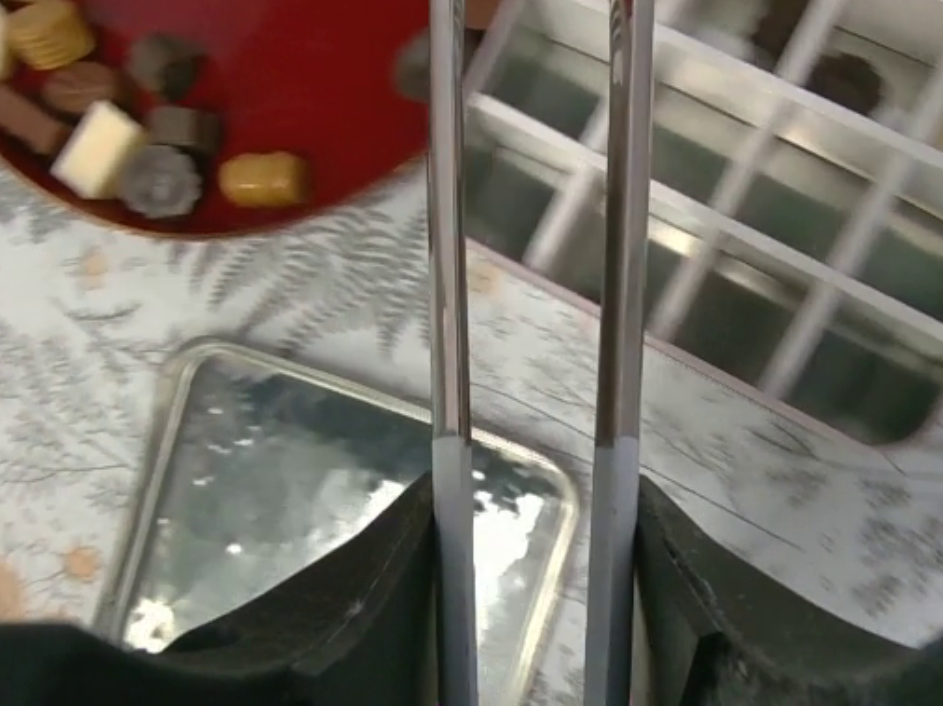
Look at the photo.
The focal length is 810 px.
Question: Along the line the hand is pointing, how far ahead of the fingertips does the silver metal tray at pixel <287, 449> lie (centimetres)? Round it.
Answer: roughly 12cm

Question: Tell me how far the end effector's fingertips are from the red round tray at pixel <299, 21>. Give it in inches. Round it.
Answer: roughly 11in

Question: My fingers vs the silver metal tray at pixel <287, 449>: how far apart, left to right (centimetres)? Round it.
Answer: 10cm to the left

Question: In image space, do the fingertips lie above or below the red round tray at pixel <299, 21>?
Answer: below

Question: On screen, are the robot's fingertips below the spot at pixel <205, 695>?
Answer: no

